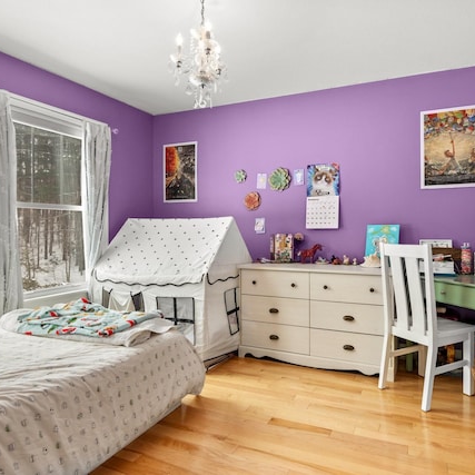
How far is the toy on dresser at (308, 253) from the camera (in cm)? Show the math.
Opposite edges: (298, 259), (321, 249)
Real size ≈ 24.2 cm
Size in pixels = √((321 − 298)² + (259 − 249)²) = 25 px
Focal length ≈ 380 px
Depth = focal length × real size ÷ size in pixels = 380 × 24.2 ÷ 25 = 367.8 cm
